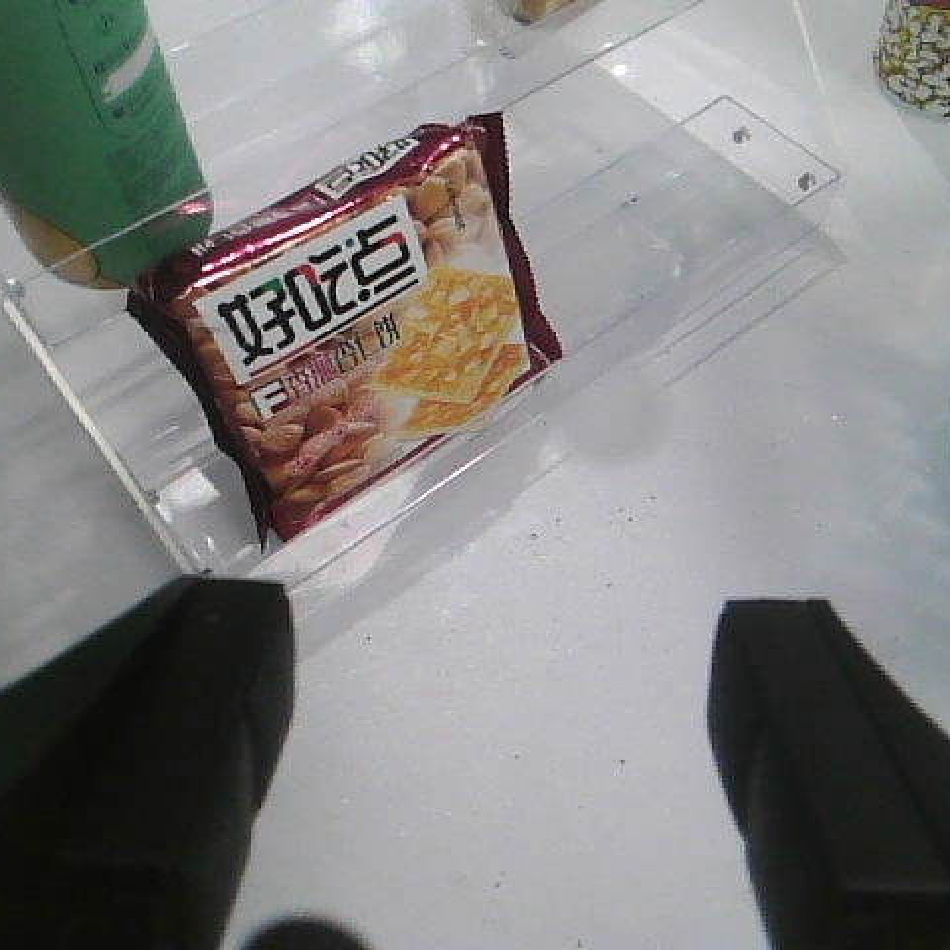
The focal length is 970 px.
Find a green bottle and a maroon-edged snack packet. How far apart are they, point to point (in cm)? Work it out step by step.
Green bottle: pixel (54, 90), depth ≈ 27.4 cm
Maroon-edged snack packet: pixel (353, 325), depth ≈ 34.3 cm
Offset in the image plane ≈ 9.2 cm
Depth offset = 34.3 - 27.4 = 6.9 cm
Total distance = √(offset in the image plane² + depth offset²) = √(9.2² + 6.9²) = 11.5 cm
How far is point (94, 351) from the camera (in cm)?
45.3
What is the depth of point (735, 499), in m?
0.408
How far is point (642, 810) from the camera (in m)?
0.340
